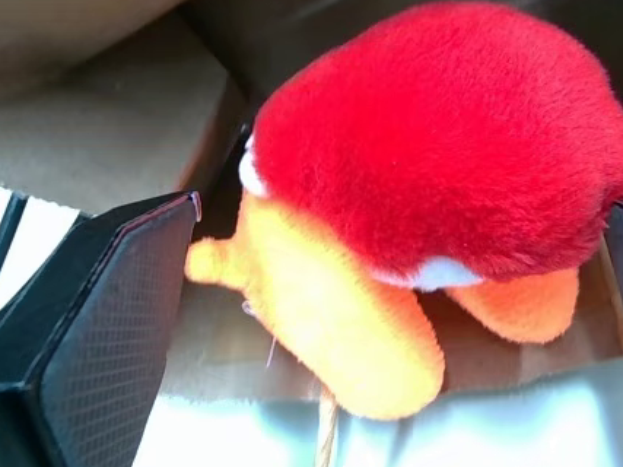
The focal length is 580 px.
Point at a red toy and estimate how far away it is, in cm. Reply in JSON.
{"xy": [447, 133], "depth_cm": 9.9}
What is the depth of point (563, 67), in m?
0.10
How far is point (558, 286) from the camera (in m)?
0.12
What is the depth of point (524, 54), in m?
0.10
